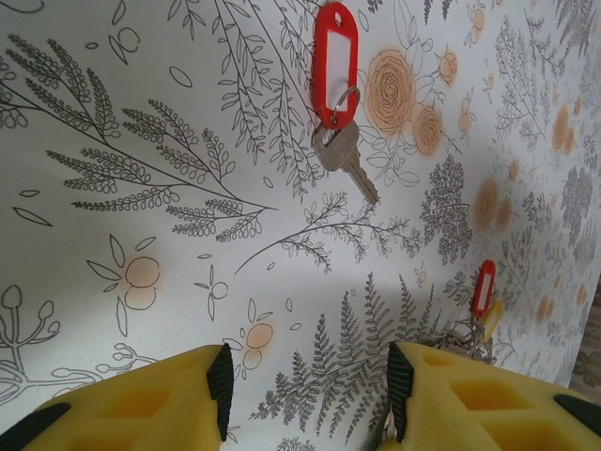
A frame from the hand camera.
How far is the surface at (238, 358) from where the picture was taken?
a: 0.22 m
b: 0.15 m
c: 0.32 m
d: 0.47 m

b

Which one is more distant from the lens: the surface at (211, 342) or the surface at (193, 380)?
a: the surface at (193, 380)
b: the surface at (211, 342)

b

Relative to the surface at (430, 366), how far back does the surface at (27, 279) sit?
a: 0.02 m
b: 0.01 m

a

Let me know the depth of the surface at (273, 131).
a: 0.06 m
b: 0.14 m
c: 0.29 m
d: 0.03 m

b

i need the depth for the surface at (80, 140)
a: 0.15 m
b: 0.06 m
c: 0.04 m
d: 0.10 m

d

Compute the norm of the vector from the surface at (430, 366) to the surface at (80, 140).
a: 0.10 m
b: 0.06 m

a

